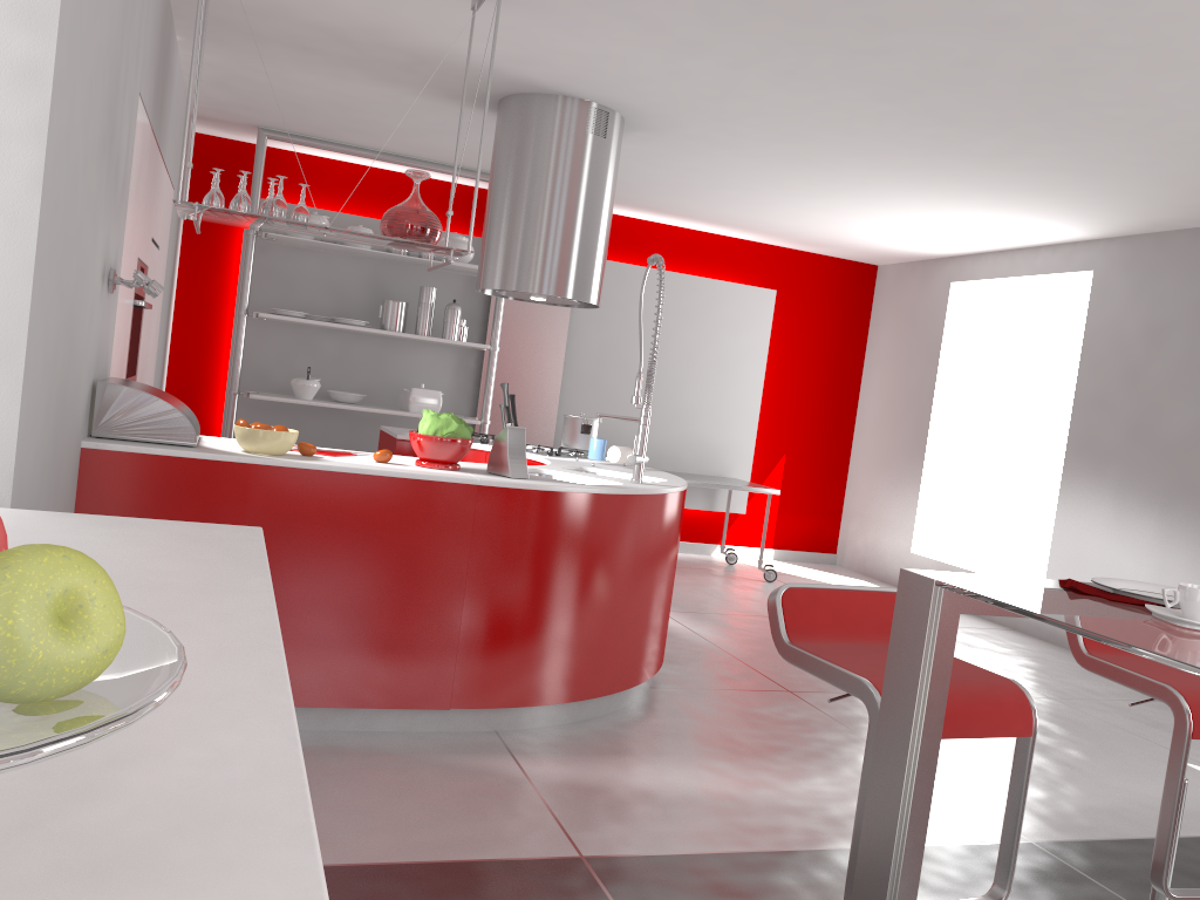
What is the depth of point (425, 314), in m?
6.878
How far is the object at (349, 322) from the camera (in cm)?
675.2
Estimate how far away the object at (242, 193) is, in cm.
333.3
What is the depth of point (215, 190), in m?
3.321
